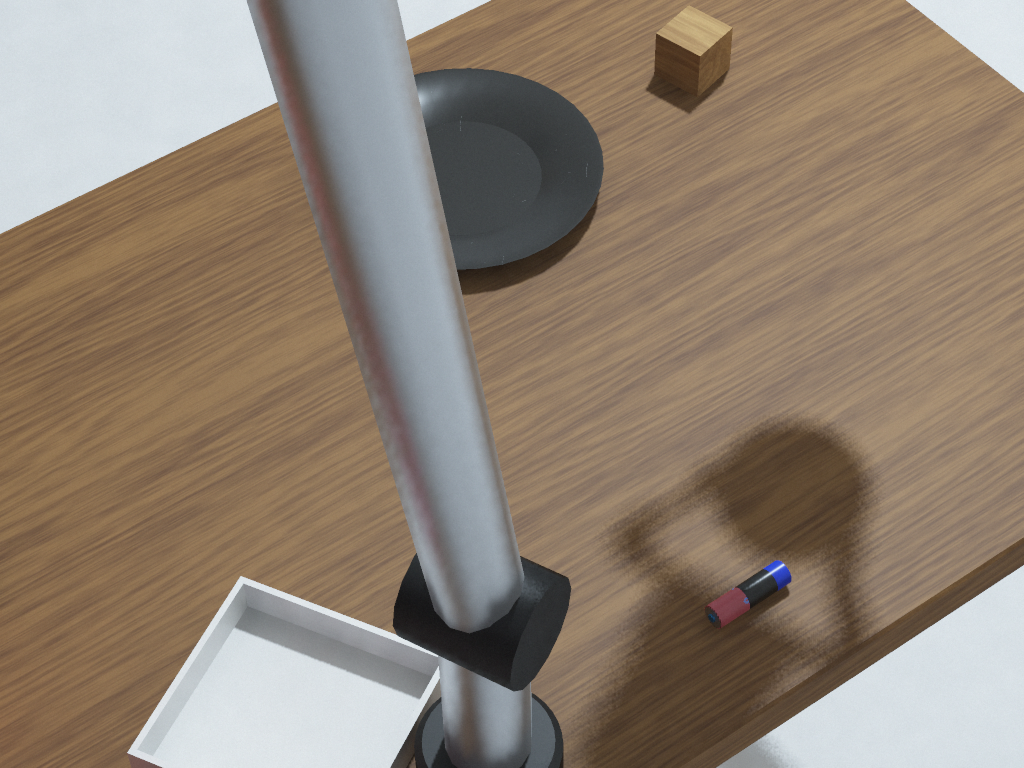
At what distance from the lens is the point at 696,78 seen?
1450 millimetres

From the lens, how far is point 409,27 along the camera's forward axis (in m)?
2.449

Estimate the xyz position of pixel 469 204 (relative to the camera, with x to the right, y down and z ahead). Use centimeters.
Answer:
(-2.7, -11.3, 139.5)

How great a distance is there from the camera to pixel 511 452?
1.273 m

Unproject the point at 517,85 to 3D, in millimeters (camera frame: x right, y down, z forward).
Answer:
(4, -195, 1451)

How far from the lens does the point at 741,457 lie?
126.8 centimetres

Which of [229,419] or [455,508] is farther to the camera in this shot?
[229,419]

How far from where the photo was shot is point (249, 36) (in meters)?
2.443

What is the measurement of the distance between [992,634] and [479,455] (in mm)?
1154

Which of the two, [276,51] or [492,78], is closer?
[276,51]

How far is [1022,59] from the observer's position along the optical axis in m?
2.400

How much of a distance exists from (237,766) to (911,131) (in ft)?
2.016

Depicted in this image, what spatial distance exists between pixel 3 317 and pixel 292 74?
2.392 feet

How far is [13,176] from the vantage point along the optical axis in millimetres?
2308

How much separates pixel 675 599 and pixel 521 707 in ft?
0.563

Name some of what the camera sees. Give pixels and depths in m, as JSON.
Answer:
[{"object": "battery", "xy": [748, 594], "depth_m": 1.191}]

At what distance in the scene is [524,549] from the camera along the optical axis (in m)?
1.229

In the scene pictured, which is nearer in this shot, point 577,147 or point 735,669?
point 735,669
